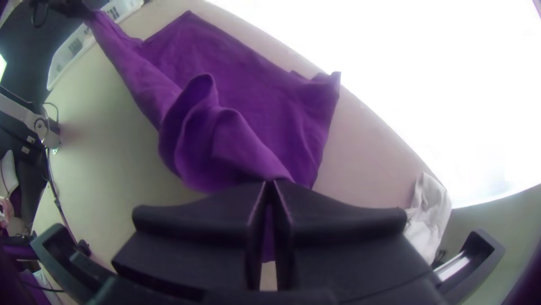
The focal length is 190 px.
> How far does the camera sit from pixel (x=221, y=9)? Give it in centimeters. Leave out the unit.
51.7
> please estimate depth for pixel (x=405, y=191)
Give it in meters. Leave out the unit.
0.346
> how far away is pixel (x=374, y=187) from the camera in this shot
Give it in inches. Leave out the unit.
13.6
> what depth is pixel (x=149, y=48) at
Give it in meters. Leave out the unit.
0.424
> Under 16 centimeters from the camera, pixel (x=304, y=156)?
nope
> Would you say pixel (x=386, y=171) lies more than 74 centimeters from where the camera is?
nope
